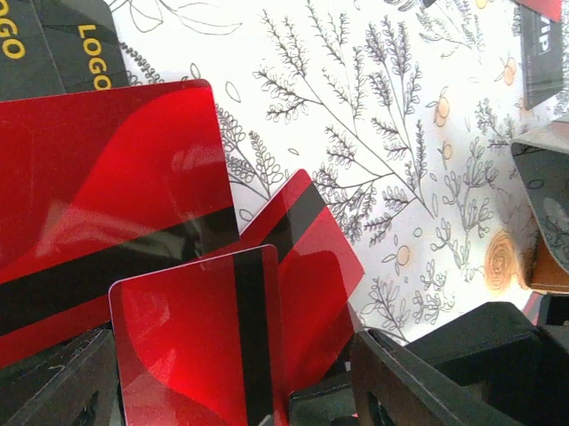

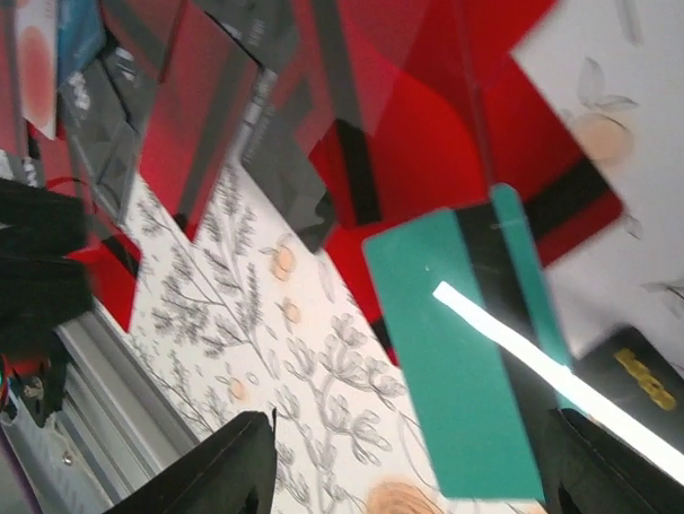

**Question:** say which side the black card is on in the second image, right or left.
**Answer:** right

